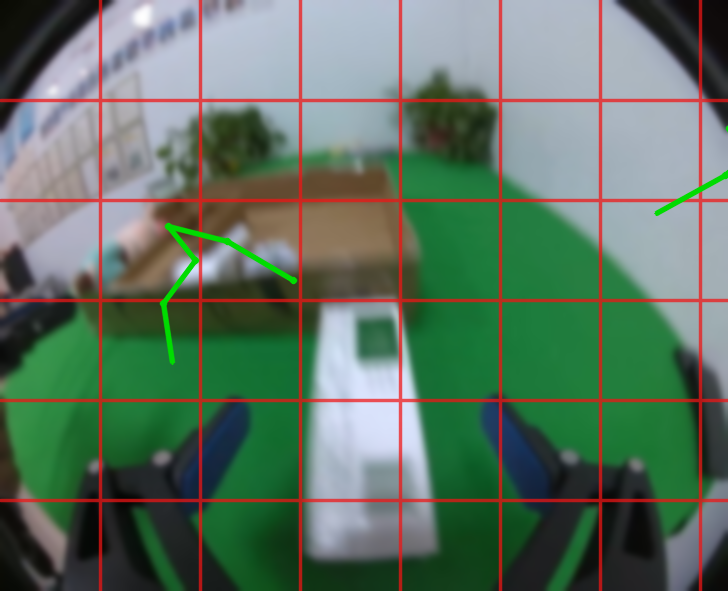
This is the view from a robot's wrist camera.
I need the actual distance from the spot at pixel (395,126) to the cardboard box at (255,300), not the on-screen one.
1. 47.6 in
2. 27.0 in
1. 47.6 in
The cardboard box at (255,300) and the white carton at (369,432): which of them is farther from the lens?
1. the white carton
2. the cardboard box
2. the cardboard box
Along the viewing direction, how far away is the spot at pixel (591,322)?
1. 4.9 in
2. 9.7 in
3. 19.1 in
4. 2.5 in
2. 9.7 in
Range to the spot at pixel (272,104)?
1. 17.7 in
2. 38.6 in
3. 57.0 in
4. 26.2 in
2. 38.6 in
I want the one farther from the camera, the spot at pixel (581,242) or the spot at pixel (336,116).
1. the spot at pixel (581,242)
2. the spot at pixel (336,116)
2. the spot at pixel (336,116)
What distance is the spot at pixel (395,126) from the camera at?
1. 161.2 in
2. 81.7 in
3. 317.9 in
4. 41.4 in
4. 41.4 in
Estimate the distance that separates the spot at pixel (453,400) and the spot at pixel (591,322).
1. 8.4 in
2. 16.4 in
1. 8.4 in
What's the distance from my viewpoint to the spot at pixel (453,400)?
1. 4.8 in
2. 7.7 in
2. 7.7 in
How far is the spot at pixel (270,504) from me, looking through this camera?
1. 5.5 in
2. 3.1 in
1. 5.5 in
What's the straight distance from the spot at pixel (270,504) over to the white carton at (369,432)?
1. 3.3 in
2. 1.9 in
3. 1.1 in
1. 3.3 in
